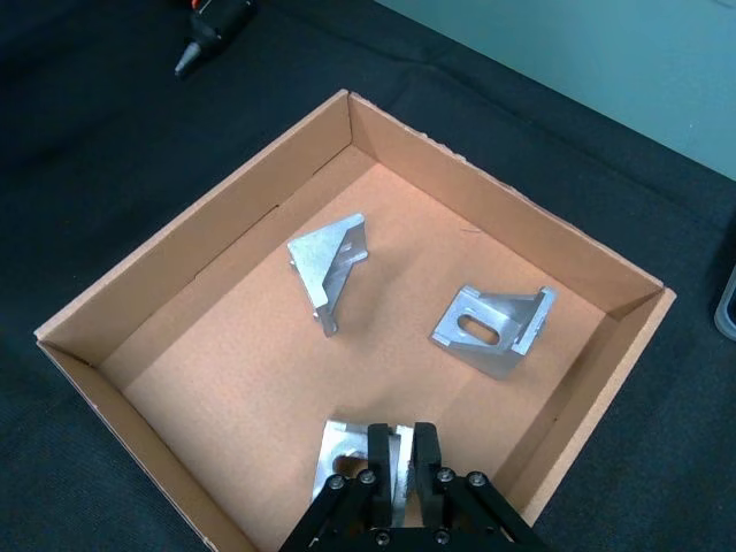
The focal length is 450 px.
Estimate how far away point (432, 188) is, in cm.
26.5
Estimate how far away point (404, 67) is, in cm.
32.4
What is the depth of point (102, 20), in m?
0.352
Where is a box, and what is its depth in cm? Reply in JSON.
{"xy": [196, 350], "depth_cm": 22.8}
